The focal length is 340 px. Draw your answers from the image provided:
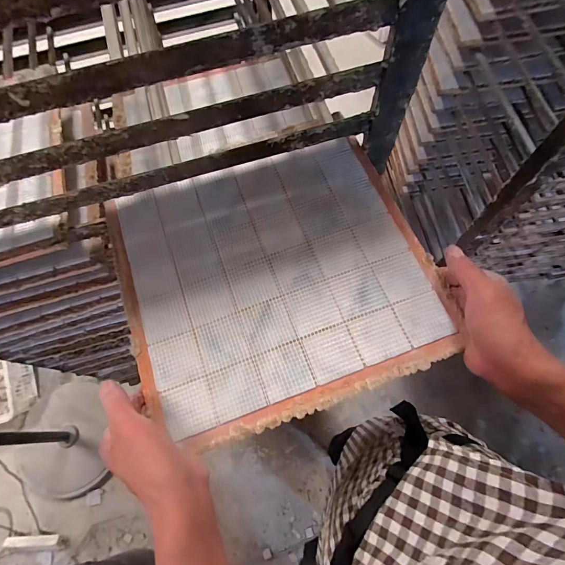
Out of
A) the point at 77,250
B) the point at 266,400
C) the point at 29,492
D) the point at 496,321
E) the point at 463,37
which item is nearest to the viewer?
the point at 496,321

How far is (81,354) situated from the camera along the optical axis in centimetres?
78.5

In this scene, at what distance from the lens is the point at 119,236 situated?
1.350ft

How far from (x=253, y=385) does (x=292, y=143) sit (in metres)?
0.274

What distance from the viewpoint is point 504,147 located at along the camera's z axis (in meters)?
0.834

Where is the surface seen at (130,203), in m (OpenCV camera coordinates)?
(-0.193, -0.099, 0.429)

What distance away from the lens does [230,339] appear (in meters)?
0.355

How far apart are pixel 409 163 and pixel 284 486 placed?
129.0cm

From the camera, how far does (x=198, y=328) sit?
0.359 meters

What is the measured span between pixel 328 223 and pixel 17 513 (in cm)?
158.5

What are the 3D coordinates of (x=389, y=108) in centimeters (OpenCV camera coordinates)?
(12.0, -19.6, 38.6)

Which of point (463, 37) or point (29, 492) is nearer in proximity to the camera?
point (463, 37)

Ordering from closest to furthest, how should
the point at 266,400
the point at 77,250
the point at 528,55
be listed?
the point at 266,400 → the point at 77,250 → the point at 528,55

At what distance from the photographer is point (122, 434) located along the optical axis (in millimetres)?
266

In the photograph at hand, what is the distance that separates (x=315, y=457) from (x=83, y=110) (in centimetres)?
126.3

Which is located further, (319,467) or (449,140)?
(319,467)

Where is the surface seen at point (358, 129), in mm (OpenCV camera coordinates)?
(91, -184, 412)

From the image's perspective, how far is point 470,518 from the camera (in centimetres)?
26.6

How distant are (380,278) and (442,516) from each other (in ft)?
0.721

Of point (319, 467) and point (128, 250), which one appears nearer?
point (128, 250)

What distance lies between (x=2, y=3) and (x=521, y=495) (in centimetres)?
48.5

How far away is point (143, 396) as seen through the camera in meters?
0.340

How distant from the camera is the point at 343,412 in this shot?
1330 millimetres
